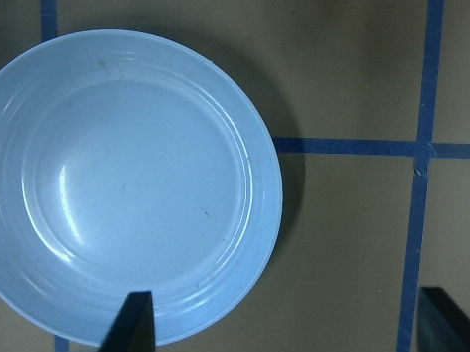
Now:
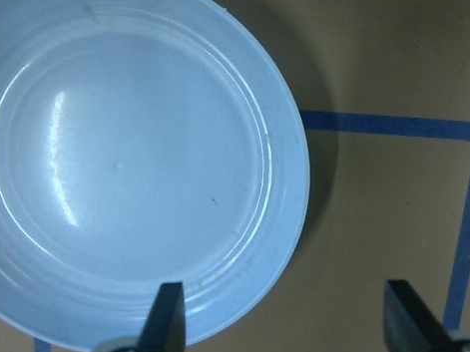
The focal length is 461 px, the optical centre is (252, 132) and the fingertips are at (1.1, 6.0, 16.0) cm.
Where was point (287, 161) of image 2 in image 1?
[264, 179]
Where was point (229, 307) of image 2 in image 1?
[221, 302]
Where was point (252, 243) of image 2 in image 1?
[239, 248]
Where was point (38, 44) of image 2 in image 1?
[62, 91]
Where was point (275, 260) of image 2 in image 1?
[258, 261]
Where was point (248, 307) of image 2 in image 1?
[237, 301]
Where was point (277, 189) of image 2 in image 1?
[258, 202]
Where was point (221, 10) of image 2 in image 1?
[207, 62]
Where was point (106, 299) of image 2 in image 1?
[117, 303]
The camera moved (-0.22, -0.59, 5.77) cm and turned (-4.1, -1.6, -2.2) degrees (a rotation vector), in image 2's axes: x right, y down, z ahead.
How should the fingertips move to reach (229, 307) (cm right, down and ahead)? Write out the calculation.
Same point in image 1: (221, 302)
Lens distortion: small
Without the rotation = (221, 302) rotated by (4.1, 1.6, 2.2) degrees = (229, 264)
Parallax in y = 264 - 307 = -43 px
Pixels from centre = 264 - 132 = 132 px
Depth = (focal length · move down - pixels from centre · move ahead) / parallax = (461 · (-0.59) - 132 · 5.77) / (-43) = (-271.99 - 761.64) / (-43) = -1033.63 / (-43) = 24.0 cm
Right of the camera = (x - centre x) · depth / focal length = (229 - 252) · 24.0 / 461 = -1.2 cm
Down from the camera = (y - centre y) · depth / focal length = (307 - 132) · 24.0 / 461 = 9.1 cm
Offset = (right, down, depth) - fingertips = (-1.2, 9.1, 24.0) - (1.1, 6.0, 16.0) = (-2.3, 3.1, 8.0) cm
Between the fingers? no
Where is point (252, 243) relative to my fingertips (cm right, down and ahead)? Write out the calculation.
Same point in image 1: (239, 248)
Lens distortion: small
Without the rotation = (239, 248) rotated by (4.1, 1.6, 2.2) degrees = (248, 213)
Parallax in y = 213 - 243 = -30 px
Pixels from centre = 213 - 132 = 81 px
Depth = (focal length · move down - pixels from centre · move ahead) / parallax = (461 · (-0.59) - 81 · 5.77) / (-30) = (-271.99 - 467.37) / (-30) = -739.36 / (-30) = 24.6 cm
Right of the camera = (x - centre x) · depth / focal length = (252 - 252) · 24.6 / 461 = 0.0 cm
Down from the camera = (y - centre y) · depth / focal length = (243 - 132) · 24.6 / 461 = 5.9 cm
Offset = (right, down, depth) - fingertips = (0.0, 5.9, 24.6) - (1.1, 6.0, 16.0) = (-1.1, -0.1, 8.6) cm
Between the fingers? no
